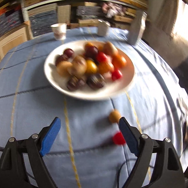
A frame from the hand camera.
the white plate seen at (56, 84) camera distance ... 0.19 m
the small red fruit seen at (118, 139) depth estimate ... 0.15 m
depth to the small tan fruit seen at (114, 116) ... 0.16 m
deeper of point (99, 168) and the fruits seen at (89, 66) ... the fruits seen at (89, 66)
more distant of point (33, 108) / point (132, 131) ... point (33, 108)
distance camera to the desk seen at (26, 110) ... 0.17 m
